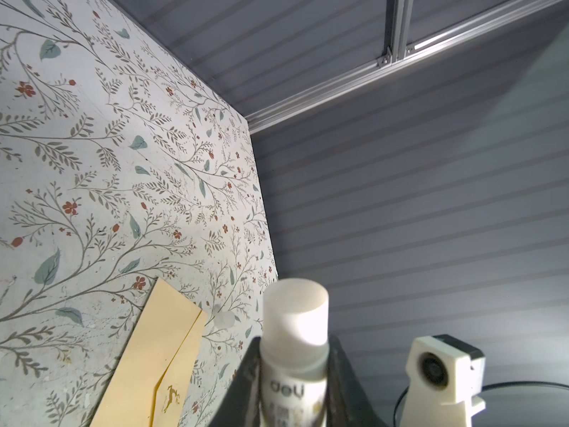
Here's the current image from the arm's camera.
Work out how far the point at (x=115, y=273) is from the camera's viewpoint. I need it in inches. approx. 11.0 inches
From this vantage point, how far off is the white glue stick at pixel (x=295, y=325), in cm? approx. 7.3 centimeters
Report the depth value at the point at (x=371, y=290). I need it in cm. approx. 61.6 centimeters
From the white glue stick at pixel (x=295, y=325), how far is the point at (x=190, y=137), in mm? approx. 462 millimeters
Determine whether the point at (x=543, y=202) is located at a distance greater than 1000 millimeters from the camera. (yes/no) no
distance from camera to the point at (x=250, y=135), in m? approx. 0.791 meters
